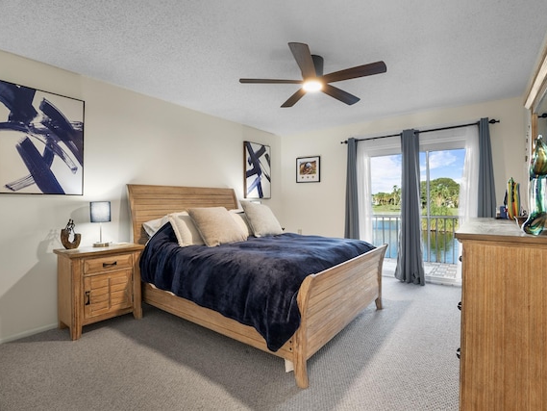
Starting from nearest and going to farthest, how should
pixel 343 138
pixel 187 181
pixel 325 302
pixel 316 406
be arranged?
pixel 316 406
pixel 325 302
pixel 187 181
pixel 343 138

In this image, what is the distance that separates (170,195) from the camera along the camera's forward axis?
3855 mm

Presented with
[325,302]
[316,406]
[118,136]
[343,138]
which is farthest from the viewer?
[343,138]

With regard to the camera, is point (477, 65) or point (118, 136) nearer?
point (477, 65)

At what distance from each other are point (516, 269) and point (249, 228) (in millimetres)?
3011

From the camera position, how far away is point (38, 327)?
9.38 feet

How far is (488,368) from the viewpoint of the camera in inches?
47.2

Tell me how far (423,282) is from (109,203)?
13.8ft

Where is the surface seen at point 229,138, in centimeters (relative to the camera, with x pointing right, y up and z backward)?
(-72, 111, -475)

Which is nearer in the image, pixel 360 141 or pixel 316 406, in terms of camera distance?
pixel 316 406

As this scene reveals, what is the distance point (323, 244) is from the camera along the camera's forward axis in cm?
298

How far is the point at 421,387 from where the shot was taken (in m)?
1.84

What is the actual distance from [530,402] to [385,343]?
137 centimetres

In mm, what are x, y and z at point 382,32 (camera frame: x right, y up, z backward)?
(869, 1379, -2234)

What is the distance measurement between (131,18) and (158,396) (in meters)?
2.63

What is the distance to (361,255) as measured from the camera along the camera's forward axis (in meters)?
2.69

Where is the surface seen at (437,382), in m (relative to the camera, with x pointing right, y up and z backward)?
(1.12, -1.20, -1.88)

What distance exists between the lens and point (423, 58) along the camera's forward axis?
262cm

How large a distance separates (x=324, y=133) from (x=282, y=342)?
4.14 m

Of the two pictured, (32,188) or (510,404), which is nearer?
(510,404)

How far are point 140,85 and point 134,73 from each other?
0.31 meters

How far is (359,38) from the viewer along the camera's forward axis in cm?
234

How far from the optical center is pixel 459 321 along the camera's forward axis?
9.32 ft
